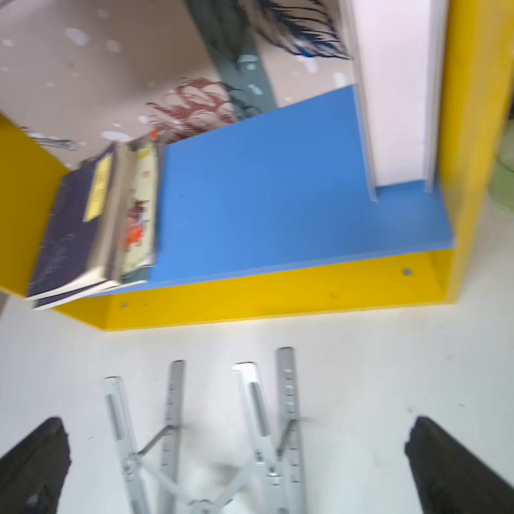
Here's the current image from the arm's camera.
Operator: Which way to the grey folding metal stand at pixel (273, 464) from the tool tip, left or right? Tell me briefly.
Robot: That's right.
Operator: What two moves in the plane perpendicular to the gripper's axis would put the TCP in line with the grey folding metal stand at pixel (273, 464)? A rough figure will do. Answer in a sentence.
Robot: It's 1 inch right and 9 inches down in the gripper's frame.
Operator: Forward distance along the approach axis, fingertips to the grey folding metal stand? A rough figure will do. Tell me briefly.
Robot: It's 5 inches.
